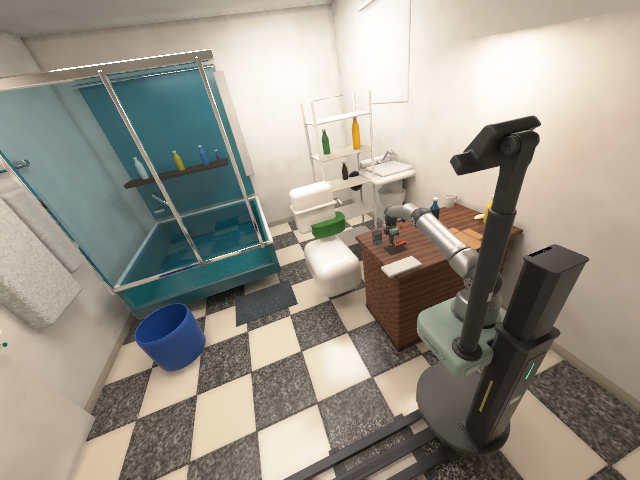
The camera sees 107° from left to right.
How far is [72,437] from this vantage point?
150.3 centimetres

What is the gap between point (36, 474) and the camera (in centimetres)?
127.0

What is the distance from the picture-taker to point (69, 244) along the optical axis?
1.73 meters

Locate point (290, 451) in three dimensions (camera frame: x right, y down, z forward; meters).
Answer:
(-0.168, 1.203, 1.353)

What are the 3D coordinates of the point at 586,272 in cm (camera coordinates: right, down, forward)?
(142.9, 17.4, 127.4)

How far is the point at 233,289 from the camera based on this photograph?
266.4cm

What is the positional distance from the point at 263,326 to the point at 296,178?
7.477 feet

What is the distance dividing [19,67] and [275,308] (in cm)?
310.6

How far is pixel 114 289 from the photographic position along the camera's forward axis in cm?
198.7

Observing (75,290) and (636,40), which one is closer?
(636,40)

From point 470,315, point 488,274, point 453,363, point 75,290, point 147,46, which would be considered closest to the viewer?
point 488,274

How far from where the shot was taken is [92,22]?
217.1 cm

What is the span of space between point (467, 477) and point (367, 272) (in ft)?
3.91

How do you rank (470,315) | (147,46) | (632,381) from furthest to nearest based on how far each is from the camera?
1. (147,46)
2. (632,381)
3. (470,315)

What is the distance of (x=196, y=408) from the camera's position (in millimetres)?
1637

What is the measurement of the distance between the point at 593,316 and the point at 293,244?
2.74 meters

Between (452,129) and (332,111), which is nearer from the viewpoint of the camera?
(452,129)

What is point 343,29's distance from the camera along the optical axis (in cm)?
274.7

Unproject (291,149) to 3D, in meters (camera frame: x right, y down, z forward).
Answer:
(-0.410, -1.302, 3.420)

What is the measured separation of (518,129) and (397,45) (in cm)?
215.4

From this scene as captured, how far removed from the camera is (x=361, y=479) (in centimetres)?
119.6

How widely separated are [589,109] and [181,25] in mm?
3460

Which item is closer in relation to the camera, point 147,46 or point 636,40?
point 636,40
